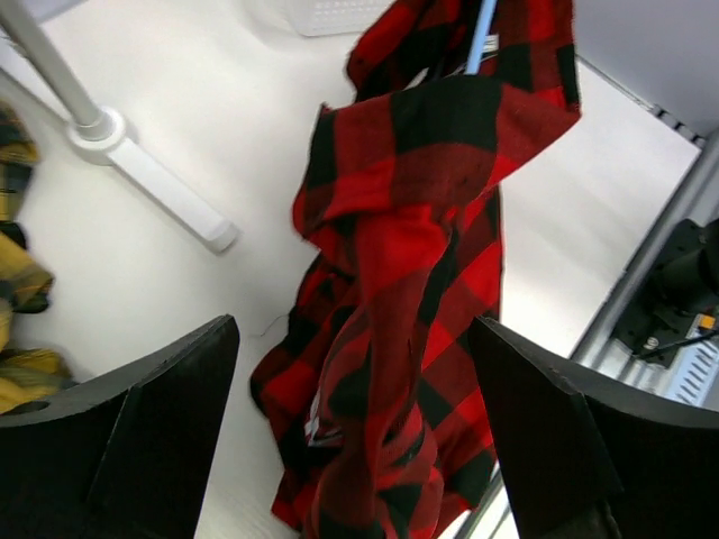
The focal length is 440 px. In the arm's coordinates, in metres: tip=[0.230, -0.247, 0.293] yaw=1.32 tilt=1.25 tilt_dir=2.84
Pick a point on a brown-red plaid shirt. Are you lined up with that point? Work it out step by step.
Brown-red plaid shirt: at (398, 303)
Going straight down, the gripper lands at: (309, 406)
Error right in the image ≈ 0.013 m
Error up in the image ≈ 0.007 m
Image right, in the arm's axes = (cos(yaw), sin(yaw)) = (cos(1.32), sin(1.32)) = (0.248, 0.969)
Image up, in the arm's axes = (-sin(yaw), cos(yaw)) = (-0.969, 0.248)
Move = error right × image right + error up × image up = 0.013 × (0.248, 0.969) + 0.007 × (-0.969, 0.248) = (-0.004, 0.014) m
Target = tip + move = (0.230, -0.247) + (-0.004, 0.014) = (0.226, -0.233) m
Length of the move = √((-0.004)² + 0.014²) = 0.015 m
Lined up (within 0.02 m)? 0.015 < 0.02, so yes
